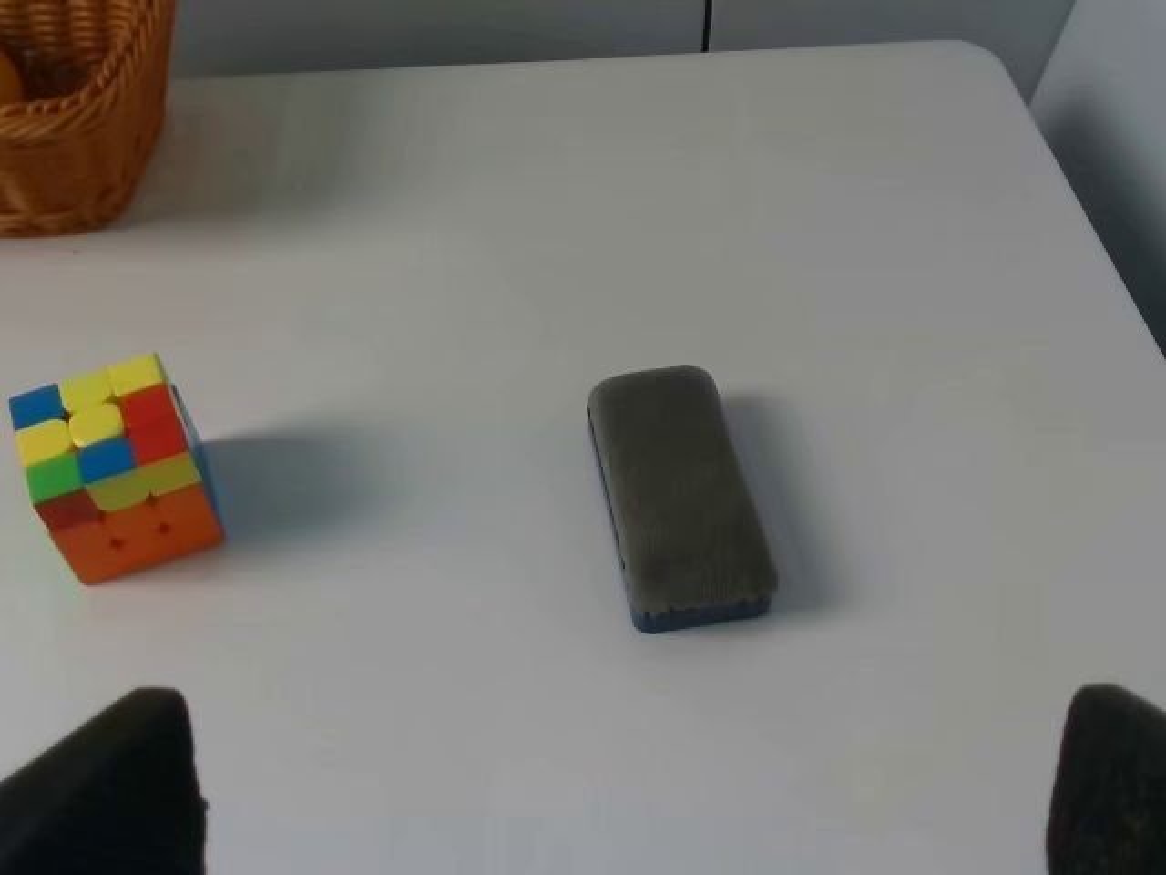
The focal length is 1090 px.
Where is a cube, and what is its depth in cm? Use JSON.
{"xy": [106, 438], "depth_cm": 39.6}
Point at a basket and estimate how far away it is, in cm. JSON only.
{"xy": [70, 146], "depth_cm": 50.5}
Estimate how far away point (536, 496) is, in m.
0.46
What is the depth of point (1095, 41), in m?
0.69
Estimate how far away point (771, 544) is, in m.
0.44
